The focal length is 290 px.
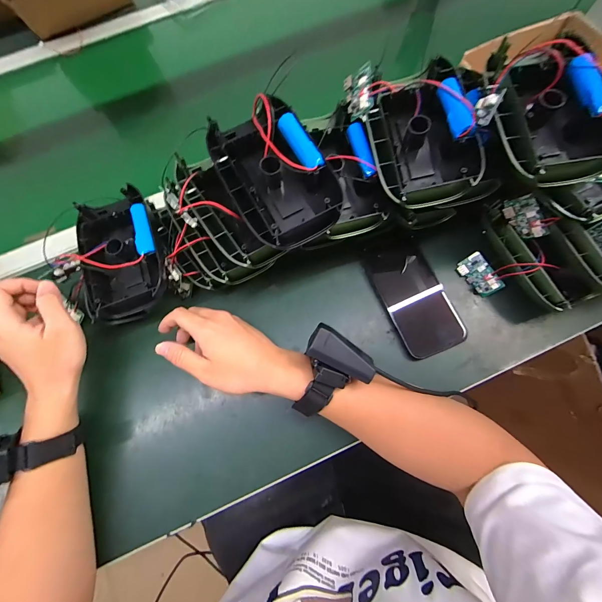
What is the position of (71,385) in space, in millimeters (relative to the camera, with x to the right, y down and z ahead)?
(-248, 92, 309)

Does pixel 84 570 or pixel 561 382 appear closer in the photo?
pixel 84 570

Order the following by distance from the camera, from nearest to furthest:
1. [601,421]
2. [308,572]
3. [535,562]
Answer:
1. [535,562]
2. [308,572]
3. [601,421]

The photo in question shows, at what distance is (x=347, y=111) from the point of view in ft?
1.082

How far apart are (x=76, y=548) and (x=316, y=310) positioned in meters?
0.359

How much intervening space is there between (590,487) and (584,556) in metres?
0.538

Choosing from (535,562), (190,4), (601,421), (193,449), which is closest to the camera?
(535,562)

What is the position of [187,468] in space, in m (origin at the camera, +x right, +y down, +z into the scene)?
(-0.134, 0.197, 0.336)

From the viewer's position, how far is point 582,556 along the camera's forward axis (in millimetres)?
192

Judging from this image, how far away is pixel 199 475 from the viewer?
33.4 centimetres

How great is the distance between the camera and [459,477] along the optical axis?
27.5cm

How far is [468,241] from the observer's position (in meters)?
0.383

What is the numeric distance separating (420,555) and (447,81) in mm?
486

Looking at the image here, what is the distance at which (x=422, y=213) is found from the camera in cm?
33.8

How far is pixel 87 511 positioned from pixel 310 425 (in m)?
0.258

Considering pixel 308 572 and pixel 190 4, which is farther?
pixel 190 4

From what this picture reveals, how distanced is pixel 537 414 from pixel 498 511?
54.1cm

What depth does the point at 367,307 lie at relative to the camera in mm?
379

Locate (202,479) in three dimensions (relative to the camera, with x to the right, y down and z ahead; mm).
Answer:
(-115, 208, 333)

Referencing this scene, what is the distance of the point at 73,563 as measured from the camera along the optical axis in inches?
11.32

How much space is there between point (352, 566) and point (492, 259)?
15.31 inches

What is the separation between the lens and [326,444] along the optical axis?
336 millimetres

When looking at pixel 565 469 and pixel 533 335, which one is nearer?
pixel 533 335
